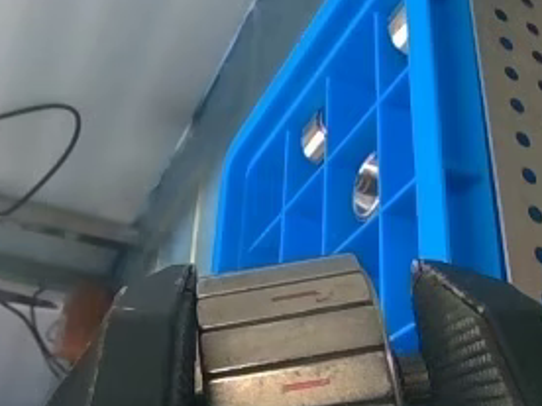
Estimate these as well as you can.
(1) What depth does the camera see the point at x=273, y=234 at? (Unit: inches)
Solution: about 18.0 in
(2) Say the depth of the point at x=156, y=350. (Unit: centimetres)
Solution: about 7.7 cm
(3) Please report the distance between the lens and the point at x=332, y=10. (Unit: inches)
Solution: about 15.8 in
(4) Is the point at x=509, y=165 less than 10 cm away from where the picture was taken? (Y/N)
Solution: N
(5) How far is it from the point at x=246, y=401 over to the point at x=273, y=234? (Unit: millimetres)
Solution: about 366 mm
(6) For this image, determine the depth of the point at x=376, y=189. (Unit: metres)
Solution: about 0.351 m
